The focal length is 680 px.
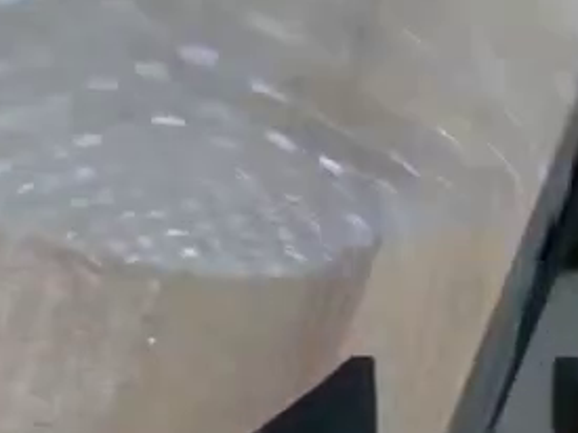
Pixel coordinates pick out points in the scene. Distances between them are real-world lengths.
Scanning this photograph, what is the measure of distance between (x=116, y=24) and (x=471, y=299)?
133 millimetres

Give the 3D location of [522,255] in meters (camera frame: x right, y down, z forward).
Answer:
(0.080, 0.013, 0.224)

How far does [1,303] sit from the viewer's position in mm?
183

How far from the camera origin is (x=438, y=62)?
0.203 metres

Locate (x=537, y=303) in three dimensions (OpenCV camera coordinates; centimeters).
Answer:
(8.8, 3.1, 23.0)

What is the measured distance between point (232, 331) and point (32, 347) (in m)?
0.051

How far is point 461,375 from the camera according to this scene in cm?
22.6

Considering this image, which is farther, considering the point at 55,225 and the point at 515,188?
the point at 515,188

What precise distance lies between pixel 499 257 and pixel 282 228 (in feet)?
0.248

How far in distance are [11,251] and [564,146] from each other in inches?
6.61

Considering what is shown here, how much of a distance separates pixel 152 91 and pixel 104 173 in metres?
0.024

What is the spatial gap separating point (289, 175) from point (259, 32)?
0.127 ft

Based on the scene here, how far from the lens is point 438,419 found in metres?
0.227

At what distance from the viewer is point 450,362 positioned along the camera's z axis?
0.733ft

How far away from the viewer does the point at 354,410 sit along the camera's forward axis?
0.083m

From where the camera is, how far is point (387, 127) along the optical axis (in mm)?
202

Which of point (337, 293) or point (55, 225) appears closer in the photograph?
point (55, 225)

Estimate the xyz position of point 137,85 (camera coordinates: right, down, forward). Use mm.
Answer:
(-36, -32, 183)

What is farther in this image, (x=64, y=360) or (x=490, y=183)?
(x=490, y=183)

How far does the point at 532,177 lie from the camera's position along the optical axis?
0.719 feet

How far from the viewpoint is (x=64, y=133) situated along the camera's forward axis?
0.591ft
